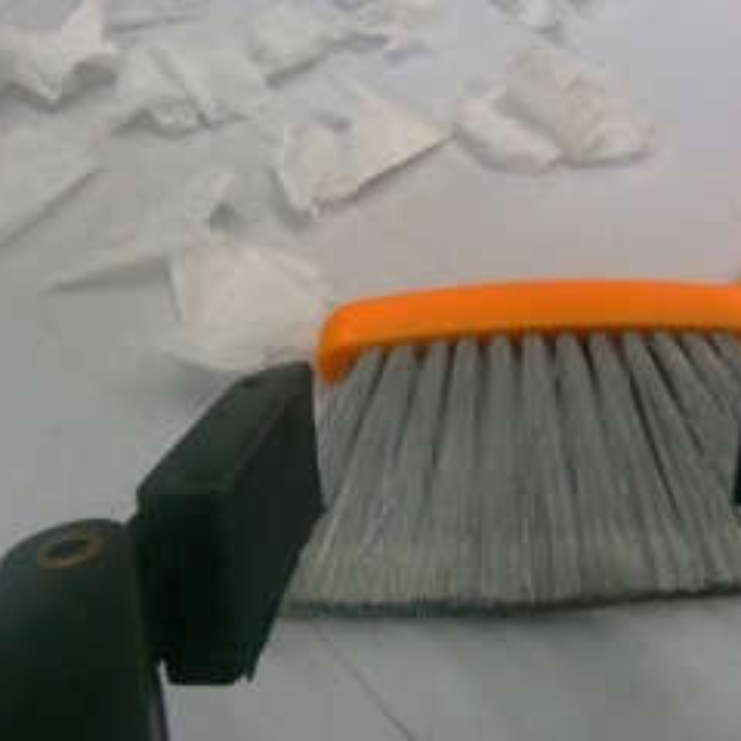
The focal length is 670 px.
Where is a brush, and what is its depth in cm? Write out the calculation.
Pixel: (529, 424)
Endpoints: (581, 281), (677, 594)
Apparent size = √((677 − 581)² + (594 − 281)²) = 327 px
Physical size ≈ 7.7 cm
Distance from the camera = focal length × physical size / apparent size = 670 × 7.7 / 327 = 15.8 cm
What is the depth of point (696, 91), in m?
0.25
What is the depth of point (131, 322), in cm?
18.3
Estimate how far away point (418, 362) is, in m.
0.17
